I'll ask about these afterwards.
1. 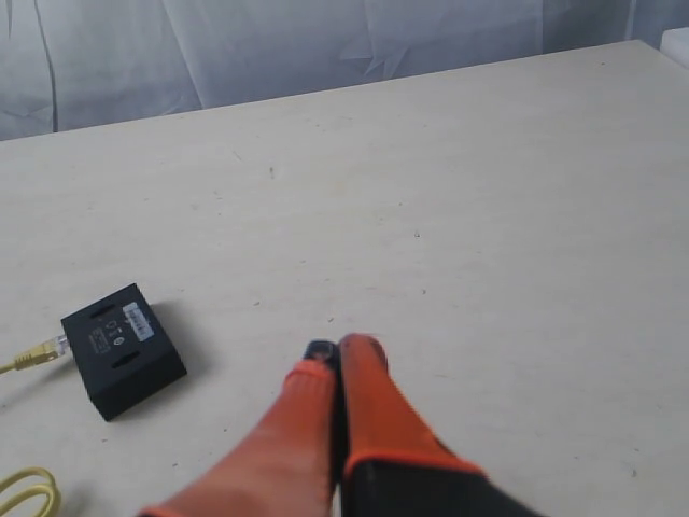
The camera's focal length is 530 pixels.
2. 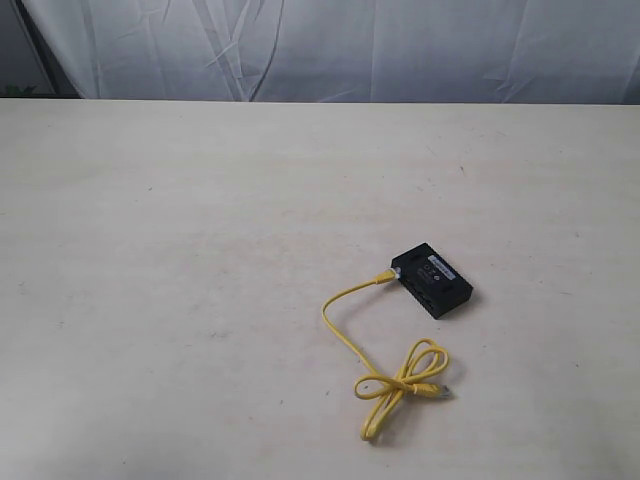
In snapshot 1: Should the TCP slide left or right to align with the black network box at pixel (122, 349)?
left
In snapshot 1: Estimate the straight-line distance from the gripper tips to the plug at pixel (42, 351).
298 mm
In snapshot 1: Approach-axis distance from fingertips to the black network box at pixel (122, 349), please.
177 mm
